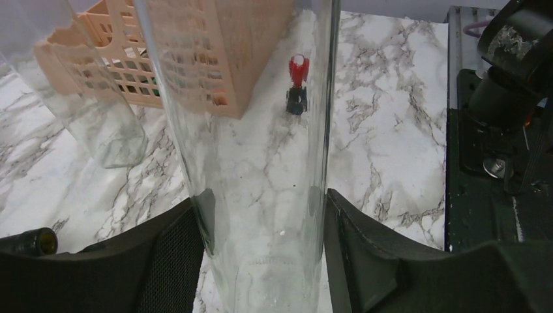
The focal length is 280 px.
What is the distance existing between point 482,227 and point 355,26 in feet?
1.357

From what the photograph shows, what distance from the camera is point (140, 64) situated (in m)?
0.351

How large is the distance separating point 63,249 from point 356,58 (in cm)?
46.9

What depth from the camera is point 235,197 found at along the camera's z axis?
0.098 meters

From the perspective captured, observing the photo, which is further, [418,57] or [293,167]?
[418,57]

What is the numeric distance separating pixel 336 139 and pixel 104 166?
0.288m

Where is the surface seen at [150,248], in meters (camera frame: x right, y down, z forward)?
(-0.036, 0.025, 0.079)

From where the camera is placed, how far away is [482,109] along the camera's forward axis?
1.121 feet

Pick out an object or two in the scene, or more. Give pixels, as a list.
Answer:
- clear glass wine bottle (248, 98)

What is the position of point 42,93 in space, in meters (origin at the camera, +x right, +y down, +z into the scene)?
(-0.214, -0.060, 0.253)

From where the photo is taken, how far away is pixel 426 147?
1.134 ft

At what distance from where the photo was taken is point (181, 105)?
0.080 metres

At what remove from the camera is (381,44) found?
48.9 cm

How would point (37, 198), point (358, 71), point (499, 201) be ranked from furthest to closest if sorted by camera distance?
point (358, 71), point (37, 198), point (499, 201)

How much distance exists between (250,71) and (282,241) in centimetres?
6.8

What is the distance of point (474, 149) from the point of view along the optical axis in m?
0.332

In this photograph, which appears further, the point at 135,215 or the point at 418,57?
the point at 418,57

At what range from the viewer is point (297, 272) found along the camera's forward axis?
12.7 centimetres
